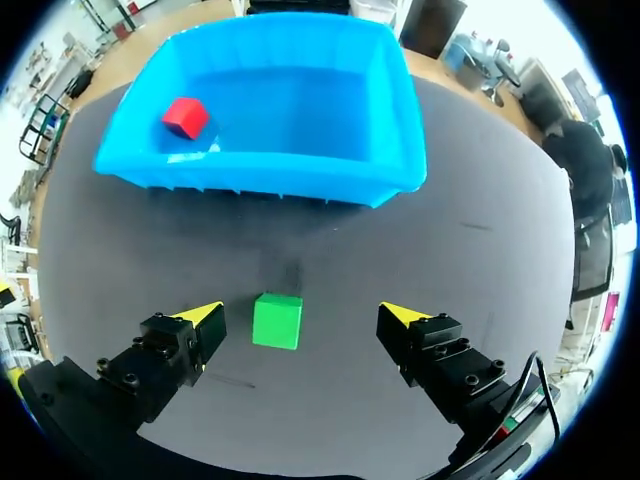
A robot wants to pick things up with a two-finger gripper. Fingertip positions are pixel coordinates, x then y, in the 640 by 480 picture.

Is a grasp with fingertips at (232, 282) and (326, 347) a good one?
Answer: Yes

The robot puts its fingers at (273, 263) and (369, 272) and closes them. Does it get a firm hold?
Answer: No

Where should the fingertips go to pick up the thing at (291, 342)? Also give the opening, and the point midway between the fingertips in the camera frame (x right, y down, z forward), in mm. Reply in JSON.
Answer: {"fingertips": [[246, 310], [316, 320]], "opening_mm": 51, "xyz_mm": [-20, 60, 143]}

